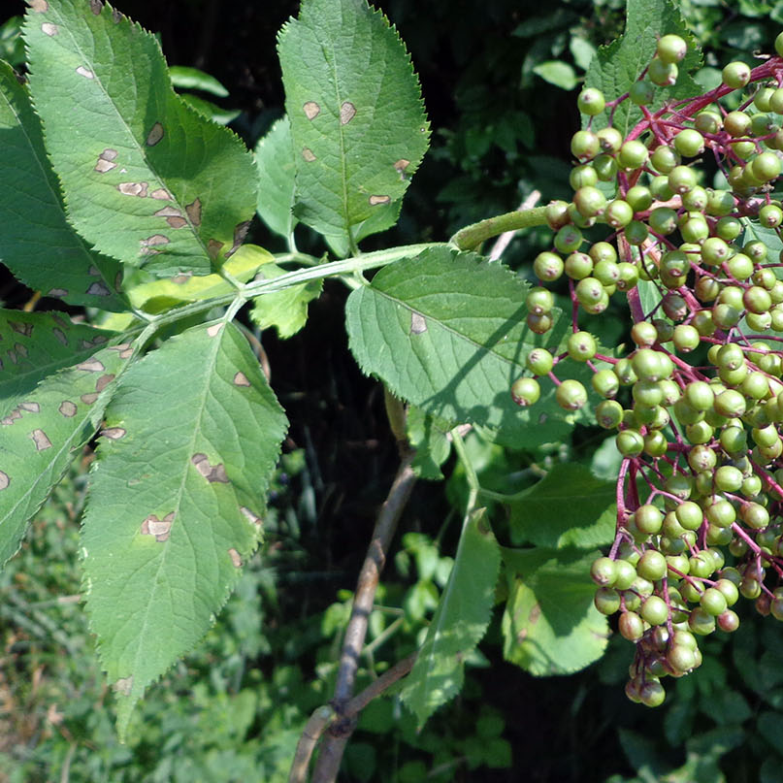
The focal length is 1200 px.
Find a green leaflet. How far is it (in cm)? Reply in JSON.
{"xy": [175, 500], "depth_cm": 23.4}
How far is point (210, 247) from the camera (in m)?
0.265
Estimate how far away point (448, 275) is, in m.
0.246
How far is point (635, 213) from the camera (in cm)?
23.0
